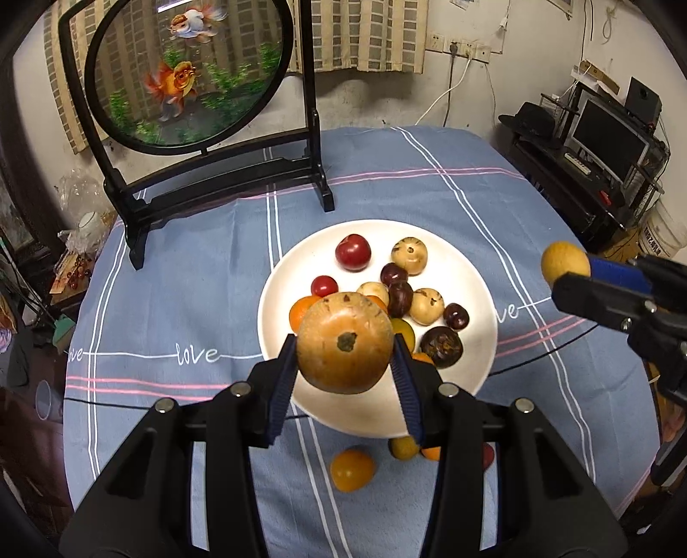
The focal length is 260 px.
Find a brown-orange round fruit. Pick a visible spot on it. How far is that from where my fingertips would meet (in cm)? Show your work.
Where the fingertips would meet: pixel (342, 340), depth ≈ 13.1 cm
Brown-orange round fruit: pixel (344, 344), depth ≈ 10.4 cm
Ahead = object depth - fingertip depth = 10.4 - 13.1 = -2.7 cm
Right of the fingertips ≈ 0.1 cm
Down from the fingertips ≈ -0.6 cm
Distance = √(ahead² + right² + down²) = √((-2.7)² + 0.1² + (-0.6)²) = 2.8 cm
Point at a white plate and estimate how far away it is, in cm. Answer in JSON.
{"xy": [373, 413], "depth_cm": 21.9}
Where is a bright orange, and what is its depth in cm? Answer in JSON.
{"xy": [351, 469], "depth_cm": 17.5}
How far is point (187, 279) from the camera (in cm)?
32.1
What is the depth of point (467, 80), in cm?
83.6
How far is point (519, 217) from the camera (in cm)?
37.8
